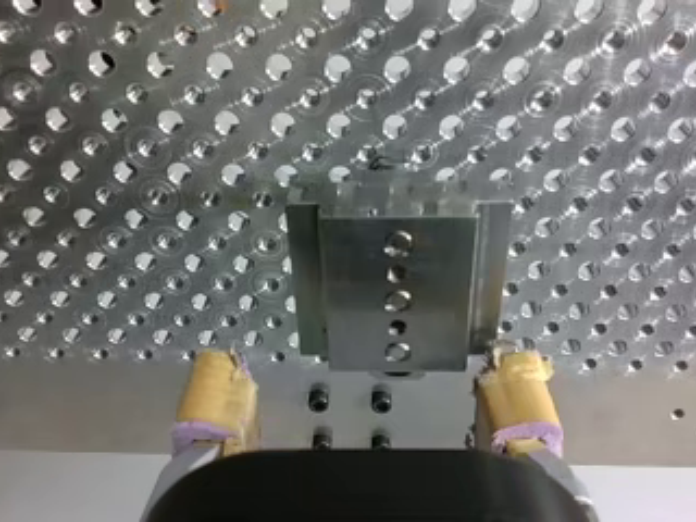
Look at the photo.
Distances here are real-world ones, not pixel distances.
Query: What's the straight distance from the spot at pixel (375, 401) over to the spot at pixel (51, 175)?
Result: 6.6 inches
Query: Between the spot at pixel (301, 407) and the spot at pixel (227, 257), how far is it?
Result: 3.5 inches
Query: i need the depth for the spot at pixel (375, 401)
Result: 12.0 inches
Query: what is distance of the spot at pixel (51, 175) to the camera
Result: 9.9 inches
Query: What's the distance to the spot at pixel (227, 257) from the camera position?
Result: 10.6 inches
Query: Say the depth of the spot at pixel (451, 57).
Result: 8.7 inches
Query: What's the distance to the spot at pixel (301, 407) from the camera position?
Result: 12.3 inches
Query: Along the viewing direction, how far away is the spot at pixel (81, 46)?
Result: 8.8 inches
